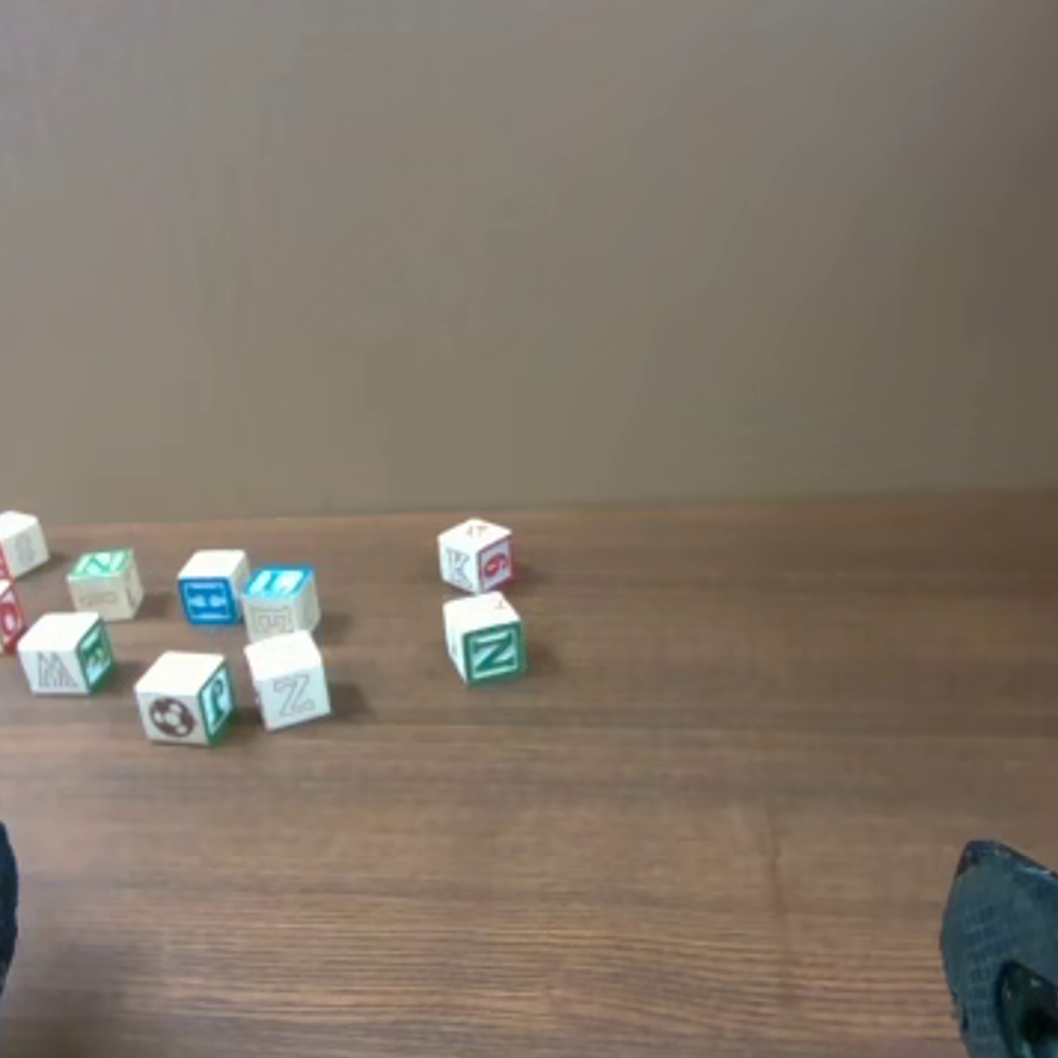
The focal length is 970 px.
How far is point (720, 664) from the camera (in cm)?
45.4
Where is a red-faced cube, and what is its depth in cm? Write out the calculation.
Location: (474, 548)
Opposite edges: (440, 561), (513, 552)
Apparent size = √((513 − 440)² + (561 − 552)²) = 74 px
Real size ≈ 4.1 cm
Distance from the camera = focal length × real size / apparent size = 970 × 4.1 / 74 = 53.7 cm
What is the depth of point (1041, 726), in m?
0.40
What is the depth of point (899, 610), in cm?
48.6
